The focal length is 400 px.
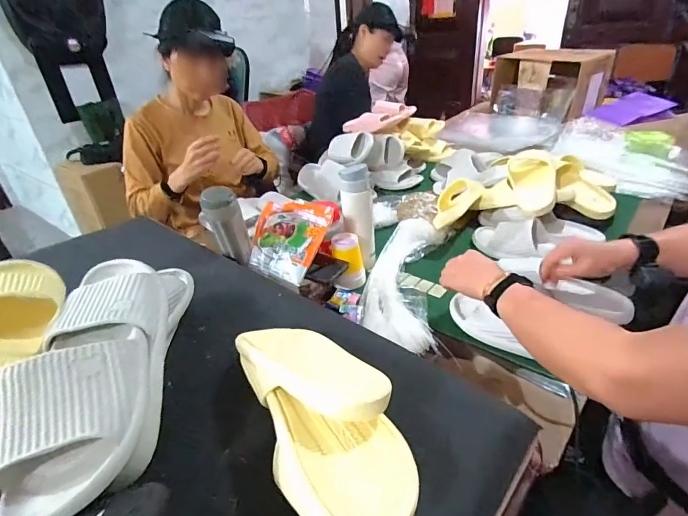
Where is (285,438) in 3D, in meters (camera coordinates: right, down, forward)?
(-0.052, 0.159, 0.352)

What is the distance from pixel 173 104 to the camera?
3.693ft

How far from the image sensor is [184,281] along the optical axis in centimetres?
60.2

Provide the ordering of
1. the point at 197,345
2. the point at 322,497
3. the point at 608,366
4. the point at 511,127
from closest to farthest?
the point at 322,497, the point at 608,366, the point at 197,345, the point at 511,127

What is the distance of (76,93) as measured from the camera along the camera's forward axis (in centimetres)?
224.6

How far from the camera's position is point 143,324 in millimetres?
436

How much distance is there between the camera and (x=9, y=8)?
189.6cm

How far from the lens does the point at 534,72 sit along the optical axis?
1803mm

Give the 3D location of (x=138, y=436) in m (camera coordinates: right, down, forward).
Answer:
(-0.186, 0.161, 0.360)

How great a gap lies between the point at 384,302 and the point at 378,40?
1470mm

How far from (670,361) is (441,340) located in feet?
1.081

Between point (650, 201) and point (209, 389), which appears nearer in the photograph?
point (209, 389)

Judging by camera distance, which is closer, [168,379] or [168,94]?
[168,379]

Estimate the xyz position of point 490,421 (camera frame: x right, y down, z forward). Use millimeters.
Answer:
(160, 179, 434)

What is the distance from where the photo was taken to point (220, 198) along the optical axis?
0.751 metres

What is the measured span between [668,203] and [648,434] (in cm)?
79.3

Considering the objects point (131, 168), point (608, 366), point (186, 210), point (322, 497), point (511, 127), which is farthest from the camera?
point (511, 127)

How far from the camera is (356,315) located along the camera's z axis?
2.456 feet

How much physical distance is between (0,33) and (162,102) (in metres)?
1.521

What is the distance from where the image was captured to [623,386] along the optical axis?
15.84 inches

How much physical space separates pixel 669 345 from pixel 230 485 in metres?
0.437

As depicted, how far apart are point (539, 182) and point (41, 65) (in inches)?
97.32

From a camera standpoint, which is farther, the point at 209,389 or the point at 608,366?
the point at 209,389
